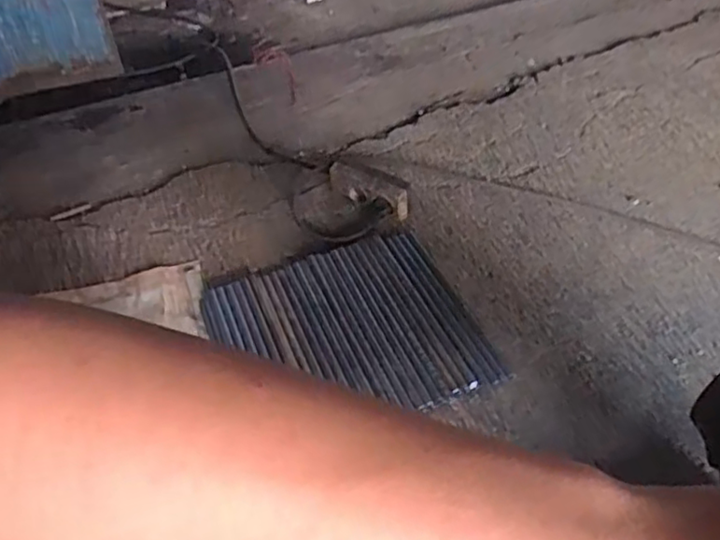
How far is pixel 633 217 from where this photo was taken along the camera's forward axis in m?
1.001

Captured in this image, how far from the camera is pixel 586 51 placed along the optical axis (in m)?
1.325

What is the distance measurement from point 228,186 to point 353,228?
0.250 m

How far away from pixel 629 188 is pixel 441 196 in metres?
0.310

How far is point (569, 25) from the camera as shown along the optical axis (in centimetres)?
135.8

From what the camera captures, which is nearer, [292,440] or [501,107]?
[292,440]

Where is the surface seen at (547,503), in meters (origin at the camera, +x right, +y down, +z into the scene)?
(0.053, 0.066, 0.180)

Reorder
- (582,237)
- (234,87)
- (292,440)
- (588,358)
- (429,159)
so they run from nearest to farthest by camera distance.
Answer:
(292,440), (588,358), (582,237), (429,159), (234,87)

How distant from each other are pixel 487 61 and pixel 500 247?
55.4 centimetres

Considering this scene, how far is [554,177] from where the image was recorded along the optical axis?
1060 mm

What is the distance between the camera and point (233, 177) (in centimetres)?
112.2

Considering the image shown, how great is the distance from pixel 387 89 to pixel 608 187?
47.4cm

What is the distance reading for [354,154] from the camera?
114.1 cm

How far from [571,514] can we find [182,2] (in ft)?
5.447

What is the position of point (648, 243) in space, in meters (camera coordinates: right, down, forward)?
(0.433, -0.040, 0.957)

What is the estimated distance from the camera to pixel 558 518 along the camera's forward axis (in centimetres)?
17.8

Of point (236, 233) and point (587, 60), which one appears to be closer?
point (236, 233)

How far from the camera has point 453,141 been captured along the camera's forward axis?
113.7 centimetres

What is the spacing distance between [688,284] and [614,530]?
32.83 inches

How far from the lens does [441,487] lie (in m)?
0.181

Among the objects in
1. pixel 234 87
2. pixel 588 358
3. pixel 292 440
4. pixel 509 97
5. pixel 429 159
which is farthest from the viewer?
pixel 234 87

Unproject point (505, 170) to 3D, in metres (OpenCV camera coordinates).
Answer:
(0.247, -0.168, 1.086)

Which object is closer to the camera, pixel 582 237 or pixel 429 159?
pixel 582 237
